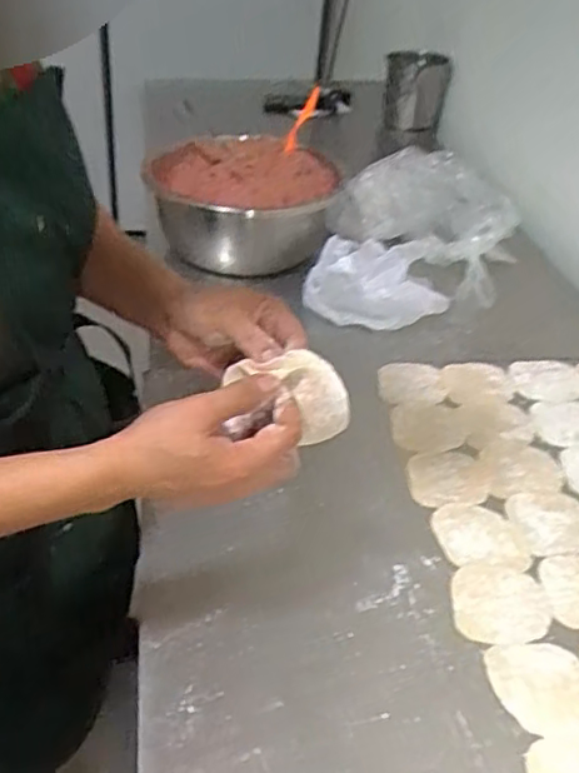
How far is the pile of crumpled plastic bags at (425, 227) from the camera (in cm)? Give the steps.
Edges: (316, 260), (513, 260)
Actual size ≈ 26.7 cm
Size in pixels = 513 - 316 = 197 px
Focal length ≈ 740 px
Depth = focal length × actual size / size in pixels = 740 × 26.7 / 197 = 100.3 cm
